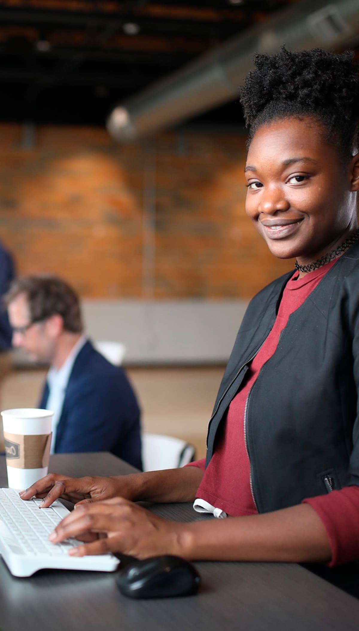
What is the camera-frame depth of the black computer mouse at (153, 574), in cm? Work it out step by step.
Edges: (116, 582), (200, 577)
True size across the line of sight ≈ 9.7 cm
Size in pixels = √((200 - 116)² + (582 - 577)²) = 84 px
Focal length ≈ 740 px
Distance from the camera = focal length × true size / size in pixels = 740 × 9.7 / 84 = 85.5 cm
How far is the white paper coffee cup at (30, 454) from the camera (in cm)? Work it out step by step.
Edges: (17, 409), (24, 490)
True size across the line of sight ≈ 15.4 cm
Size in pixels = √((24 - 17)² + (490 - 409)²) = 81 px
Distance from the camera = focal length × true size / size in pixels = 740 × 15.4 / 81 = 140.7 cm
